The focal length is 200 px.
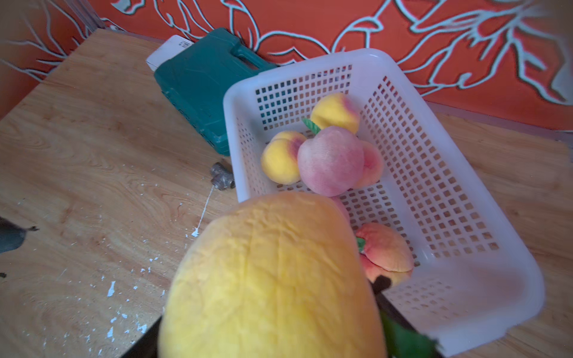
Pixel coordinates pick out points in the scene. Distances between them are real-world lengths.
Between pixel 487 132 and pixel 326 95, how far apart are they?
0.303 m

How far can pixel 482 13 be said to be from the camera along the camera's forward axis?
291mm

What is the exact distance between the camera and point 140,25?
568mm

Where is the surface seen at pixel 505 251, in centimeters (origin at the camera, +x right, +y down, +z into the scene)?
(23.0, 7.2, 20.5)

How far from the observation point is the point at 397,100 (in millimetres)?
303

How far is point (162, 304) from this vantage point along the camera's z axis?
296mm

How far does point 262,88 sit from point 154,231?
0.941 ft

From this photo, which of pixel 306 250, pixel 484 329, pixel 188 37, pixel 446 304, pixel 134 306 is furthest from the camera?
pixel 188 37

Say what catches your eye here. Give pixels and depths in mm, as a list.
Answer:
- basket (366, 55): 319 mm

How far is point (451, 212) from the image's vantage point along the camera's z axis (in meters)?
0.252

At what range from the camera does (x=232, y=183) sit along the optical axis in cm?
34.8

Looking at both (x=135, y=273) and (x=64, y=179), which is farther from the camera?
(x=64, y=179)

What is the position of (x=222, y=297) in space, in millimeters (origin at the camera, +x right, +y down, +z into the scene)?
(-18, 34, 61)

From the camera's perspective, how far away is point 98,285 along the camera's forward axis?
0.312 meters

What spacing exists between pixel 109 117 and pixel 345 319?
59.0cm

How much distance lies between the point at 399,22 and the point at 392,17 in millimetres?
15

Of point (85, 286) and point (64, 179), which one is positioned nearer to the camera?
point (85, 286)

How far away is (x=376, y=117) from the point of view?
0.344 metres
